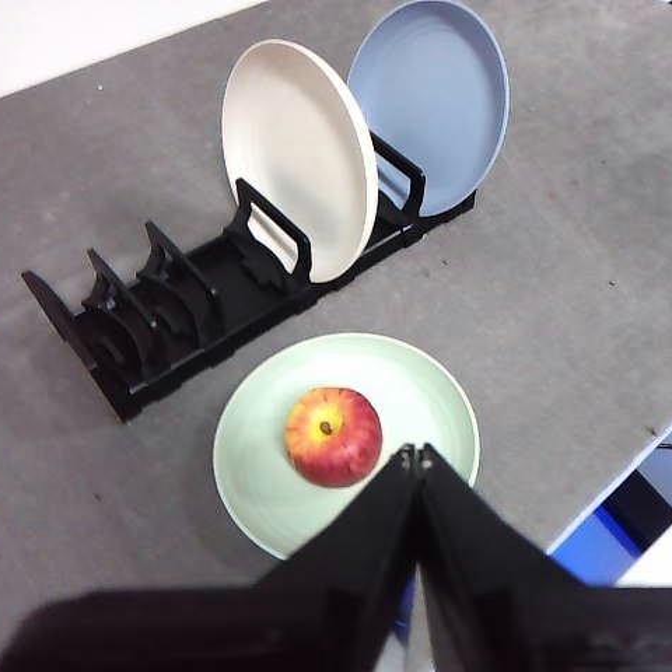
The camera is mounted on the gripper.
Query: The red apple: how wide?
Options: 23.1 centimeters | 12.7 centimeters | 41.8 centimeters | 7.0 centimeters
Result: 7.0 centimeters
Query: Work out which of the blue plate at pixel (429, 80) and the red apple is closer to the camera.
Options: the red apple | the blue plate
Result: the red apple
